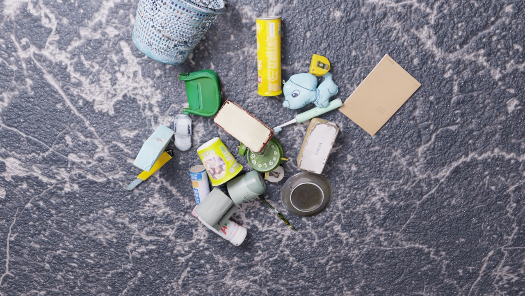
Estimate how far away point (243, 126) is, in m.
1.067
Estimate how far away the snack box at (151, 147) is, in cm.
110.7
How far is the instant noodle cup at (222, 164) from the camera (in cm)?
117.0
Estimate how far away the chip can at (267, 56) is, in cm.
105.9
